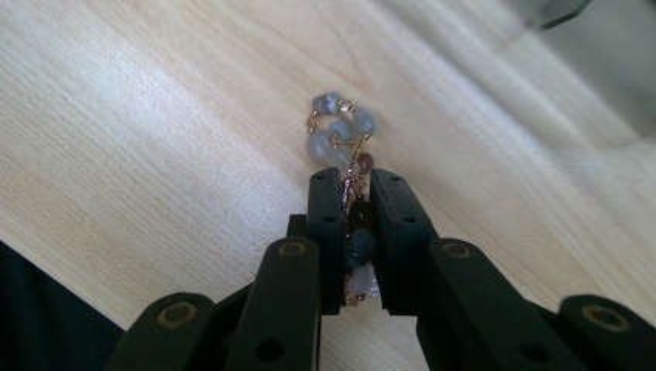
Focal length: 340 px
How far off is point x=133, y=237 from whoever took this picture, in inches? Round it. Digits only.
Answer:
5
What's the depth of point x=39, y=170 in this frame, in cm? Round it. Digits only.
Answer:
12
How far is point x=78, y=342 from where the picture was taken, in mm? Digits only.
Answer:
154
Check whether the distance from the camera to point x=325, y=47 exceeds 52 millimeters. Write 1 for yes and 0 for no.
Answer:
1
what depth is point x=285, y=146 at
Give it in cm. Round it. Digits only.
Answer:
12
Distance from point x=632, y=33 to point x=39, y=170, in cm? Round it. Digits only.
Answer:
21
